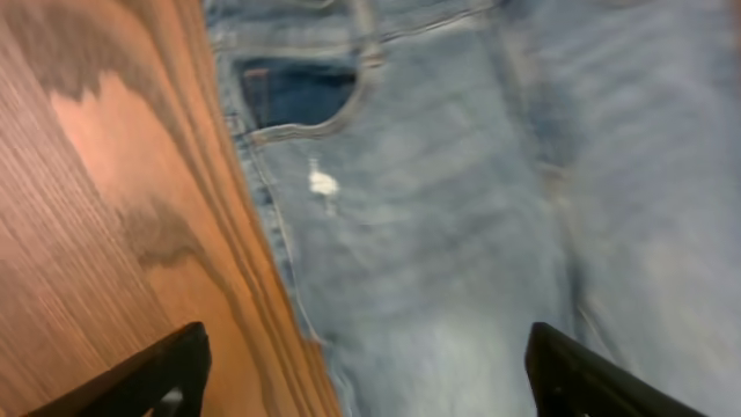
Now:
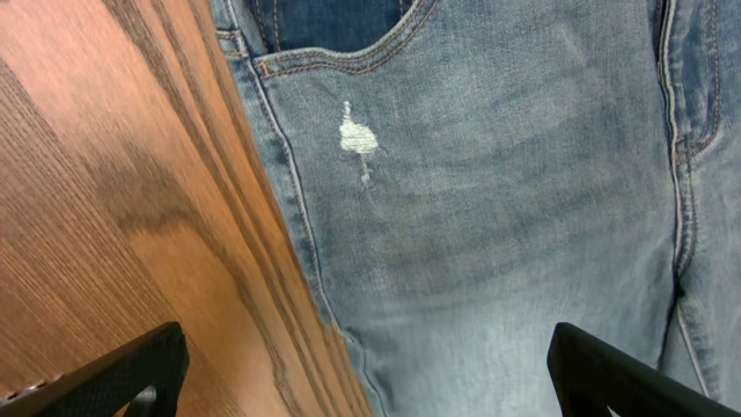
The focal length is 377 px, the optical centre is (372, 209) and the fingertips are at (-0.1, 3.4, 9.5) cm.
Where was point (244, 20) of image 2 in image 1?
[243, 109]
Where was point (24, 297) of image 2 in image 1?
[51, 330]
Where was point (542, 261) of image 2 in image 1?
[471, 270]
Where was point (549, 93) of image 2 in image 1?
[452, 147]
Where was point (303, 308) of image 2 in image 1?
[286, 325]
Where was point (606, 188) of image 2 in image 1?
[505, 212]
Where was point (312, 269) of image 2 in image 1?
[292, 285]
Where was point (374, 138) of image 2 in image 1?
[334, 183]
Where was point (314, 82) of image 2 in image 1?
[290, 147]
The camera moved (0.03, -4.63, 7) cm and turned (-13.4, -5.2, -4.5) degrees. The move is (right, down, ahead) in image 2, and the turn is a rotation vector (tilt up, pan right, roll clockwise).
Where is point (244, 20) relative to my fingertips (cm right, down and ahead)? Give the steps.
Match in image 1: (243, 109)
Lens distortion: small
With the camera's turn undone = (243, 109) rotated by (13.4, 5.2, 4.5) degrees = (282, 1)
Parallax in x = 282 - 244 = 38 px
Pixels from centre = 282 - 372 = -90 px
Depth = (focal length · move right - pixels from centre · move ahead) / parallax = (377 · 0.03 - (-90) · 7) / 38 = (11.31 - (-630)) / 38 = 641.31 / 38 = 16.9 cm
Right of the camera = (x - centre x) · depth / focal length = (244 - 372) · 16.9 / 377 = -5.7 cm
Down from the camera = (y - centre y) · depth / focal length = (20 - 209) · 16.9 / 377 = -8.5 cm
From the fingertips = (right, down, depth) - fingertips = (-5.7, -8.5, 16.9) - (-0.1, 3.4, 9.5) = (-5.6, -11.9, 7.4) cm
Between the fingers? no
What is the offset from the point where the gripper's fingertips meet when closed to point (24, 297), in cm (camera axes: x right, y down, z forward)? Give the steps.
Match in image 1: (51, 330)
Lens distortion: small
With the camera's turn undone = (51, 330) rotated by (13.4, 5.2, 4.5) degrees = (112, 212)
Parallax in x = 112 - 24 = 88 px
Pixels from centre = 112 - 372 = -260 px
Depth = (focal length · move right - pixels from centre · move ahead) / parallax = (377 · 0.03 - (-260) · 7) / 88 = (11.31 - (-1820)) / 88 = 1831.31 / 88 = 20.8 cm
Right of the camera ≈ -19.4 cm
Down from the camera ≈ 4.9 cm
From the fingertips = (right, down, depth) - fingertips = (-19.4, 4.9, 20.8) - (-0.1, 3.4, 9.5) = (-19.3, 1.5, 11.3) cm
Between the fingers? no
